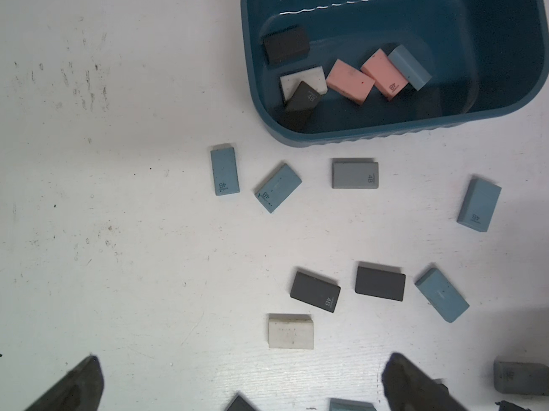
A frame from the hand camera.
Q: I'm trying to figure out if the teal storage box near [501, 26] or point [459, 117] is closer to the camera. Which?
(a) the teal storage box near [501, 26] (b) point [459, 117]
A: b
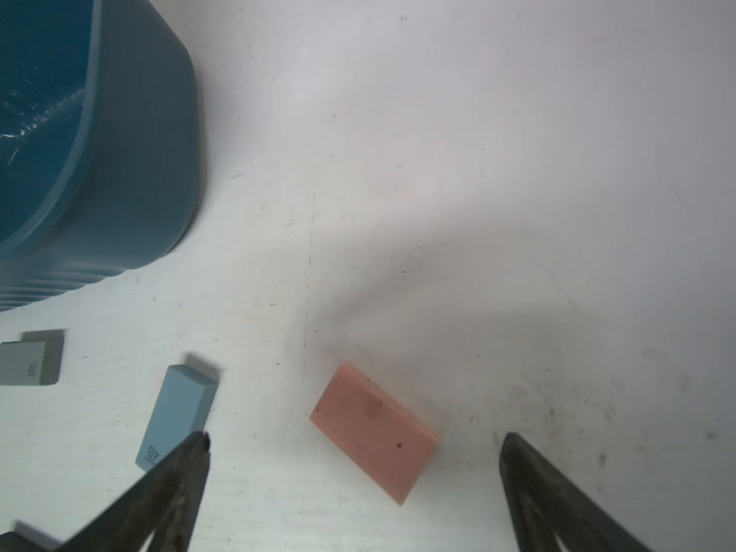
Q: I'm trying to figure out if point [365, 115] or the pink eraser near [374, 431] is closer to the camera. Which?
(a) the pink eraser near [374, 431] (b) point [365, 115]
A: a
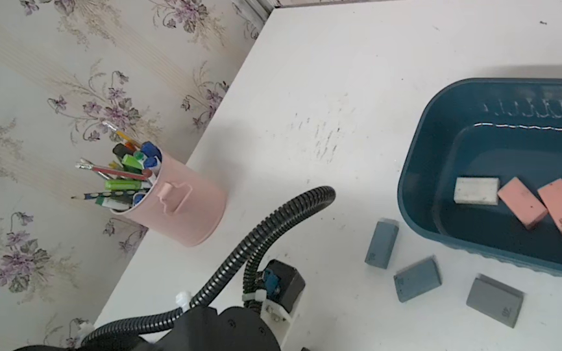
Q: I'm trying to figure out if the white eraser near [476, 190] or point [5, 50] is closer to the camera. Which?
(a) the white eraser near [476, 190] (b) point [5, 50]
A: a
